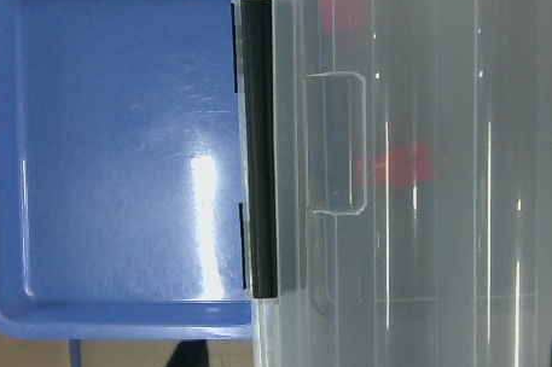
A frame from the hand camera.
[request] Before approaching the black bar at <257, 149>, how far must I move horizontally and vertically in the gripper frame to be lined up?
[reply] left by 6.1 cm, up by 3.6 cm
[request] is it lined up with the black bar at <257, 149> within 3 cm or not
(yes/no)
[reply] no
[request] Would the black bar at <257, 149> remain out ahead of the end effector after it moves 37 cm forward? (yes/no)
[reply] no
